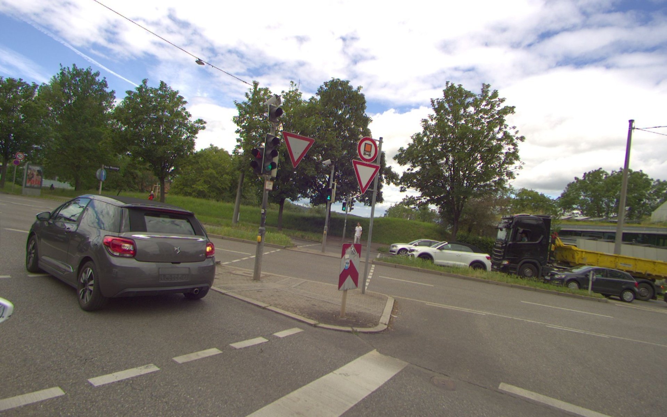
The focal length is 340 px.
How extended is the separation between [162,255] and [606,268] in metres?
23.1

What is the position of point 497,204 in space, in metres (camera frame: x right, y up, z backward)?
(14.67, 1.18, -30.84)

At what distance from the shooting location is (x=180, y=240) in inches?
179

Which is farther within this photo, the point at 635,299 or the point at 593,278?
the point at 635,299

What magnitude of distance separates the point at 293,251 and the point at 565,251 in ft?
53.7

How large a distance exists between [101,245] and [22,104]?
39353mm

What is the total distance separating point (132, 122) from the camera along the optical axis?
2510 centimetres

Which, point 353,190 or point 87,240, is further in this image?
point 353,190

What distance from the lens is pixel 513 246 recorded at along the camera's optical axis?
1978 centimetres

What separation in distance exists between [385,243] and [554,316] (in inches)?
784

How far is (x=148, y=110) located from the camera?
2509 centimetres

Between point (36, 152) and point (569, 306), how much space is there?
4158 centimetres

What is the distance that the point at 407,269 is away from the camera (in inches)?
593

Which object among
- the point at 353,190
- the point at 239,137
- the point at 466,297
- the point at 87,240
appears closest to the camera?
the point at 87,240

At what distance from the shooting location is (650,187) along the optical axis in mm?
55769

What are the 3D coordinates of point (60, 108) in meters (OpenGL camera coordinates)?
(-28.15, 10.74, -35.10)

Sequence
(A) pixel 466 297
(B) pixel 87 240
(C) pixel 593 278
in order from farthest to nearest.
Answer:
(C) pixel 593 278, (A) pixel 466 297, (B) pixel 87 240

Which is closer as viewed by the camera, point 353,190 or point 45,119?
point 353,190

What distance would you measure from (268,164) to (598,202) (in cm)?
6943

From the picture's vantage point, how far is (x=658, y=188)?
2125 inches

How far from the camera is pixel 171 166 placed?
1104 inches

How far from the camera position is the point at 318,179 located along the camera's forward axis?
93.8 ft

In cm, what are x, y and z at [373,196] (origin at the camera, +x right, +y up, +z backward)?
(335, 181, -2960)
